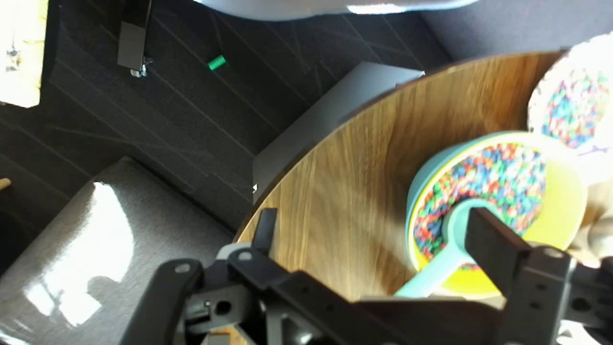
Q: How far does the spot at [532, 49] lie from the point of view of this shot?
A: 103.7 cm
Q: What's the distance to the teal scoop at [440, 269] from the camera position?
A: 33.2 cm
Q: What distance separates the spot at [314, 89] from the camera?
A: 135.3 cm
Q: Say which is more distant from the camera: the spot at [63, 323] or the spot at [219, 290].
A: the spot at [63, 323]
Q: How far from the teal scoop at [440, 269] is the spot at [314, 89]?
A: 110.8 cm
